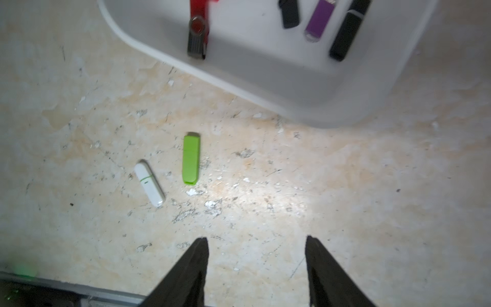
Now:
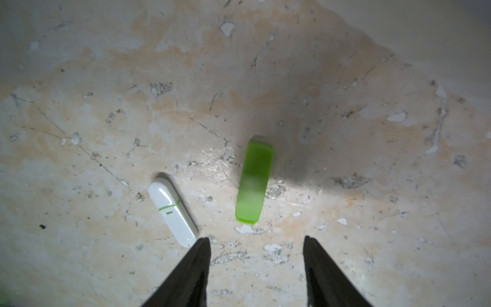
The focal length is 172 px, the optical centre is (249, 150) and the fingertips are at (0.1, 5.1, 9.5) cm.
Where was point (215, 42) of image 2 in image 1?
[166, 89]
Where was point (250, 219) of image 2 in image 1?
[191, 181]
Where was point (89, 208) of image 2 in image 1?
[101, 187]
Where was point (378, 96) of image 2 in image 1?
[245, 105]
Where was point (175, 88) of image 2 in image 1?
[149, 112]
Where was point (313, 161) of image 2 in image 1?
[222, 143]
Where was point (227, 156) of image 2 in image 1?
[177, 145]
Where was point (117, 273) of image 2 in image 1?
[115, 237]
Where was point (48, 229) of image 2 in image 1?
[75, 206]
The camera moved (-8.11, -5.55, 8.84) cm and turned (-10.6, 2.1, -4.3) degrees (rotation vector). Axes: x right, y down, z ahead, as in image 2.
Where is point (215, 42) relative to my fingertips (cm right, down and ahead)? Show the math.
Match in image 1: (166, 89)
Lens distortion: small
Corrected for the turn = (166, 89) rotated by (10.6, -2.1, 4.3) degrees = (156, 41)
Shift in x = 156 − 215 = -59 px
Pixels from centre = 156 − 249 = -93 px
Depth = (focal length × move right − pixels from centre × move ahead) ÷ shift = (172 × (-8.11) − (-93) × 8.84) ÷ (-59) = (-1394.92 − (-822.12)) ÷ (-59) = -572.8 ÷ (-59) = 9.7 cm
Right of the camera ≈ -1.9 cm
Down from the camera ≈ -5.6 cm
From the fingertips = (right, down, depth) − fingertips = (-1.9, -5.6, 9.7) − (0.1, 5.1, 9.5) = (-2.0, -10.7, 0.2) cm
Would closing now pinch that exact spot? no
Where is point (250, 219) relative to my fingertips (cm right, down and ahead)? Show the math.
Match in image 1: (191, 181)
Lens distortion: small
Corrected for the turn = (191, 181) rotated by (10.6, -2.1, 4.3) degrees = (184, 144)
Shift in y = 144 − 219 = -75 px
Pixels from centre = 144 − 150 = -6 px
Depth = (focal length × move down − pixels from centre × move ahead) ÷ shift = (172 × (-5.55) − (-6) × 8.84) ÷ (-75) = (-954.6 − (-53.04)) ÷ (-75) = -901.56 ÷ (-75) = 12.0 cm
Right of the camera ≈ 0.1 cm
Down from the camera ≈ 4.5 cm
From the fingertips = (right, down, depth) − fingertips = (0.1, 4.5, 12.0) − (0.1, 5.1, 9.5) = (0.0, -0.6, 2.5) cm
Would closing now pinch that exact spot? no
